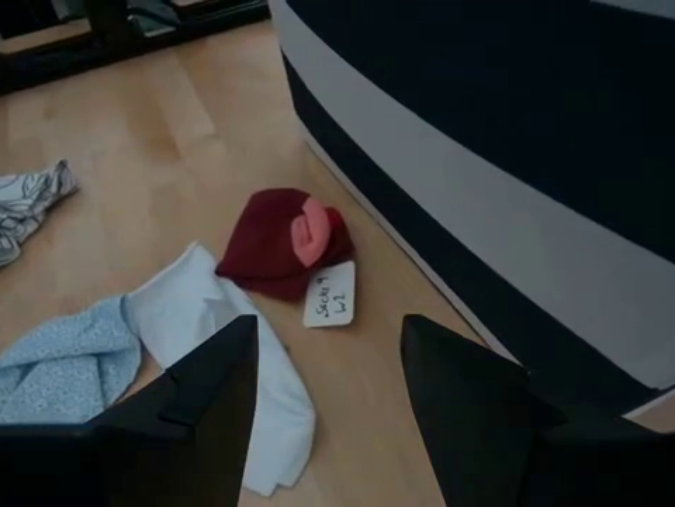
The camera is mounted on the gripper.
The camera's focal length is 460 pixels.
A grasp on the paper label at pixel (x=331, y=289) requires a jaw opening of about 3 centimeters.
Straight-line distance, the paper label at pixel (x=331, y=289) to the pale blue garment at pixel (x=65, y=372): 19 centimeters.
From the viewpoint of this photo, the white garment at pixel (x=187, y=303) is 33 centimeters away.
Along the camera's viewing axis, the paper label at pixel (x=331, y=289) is 33 centimeters out.
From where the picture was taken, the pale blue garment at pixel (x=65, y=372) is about 29 centimeters away.
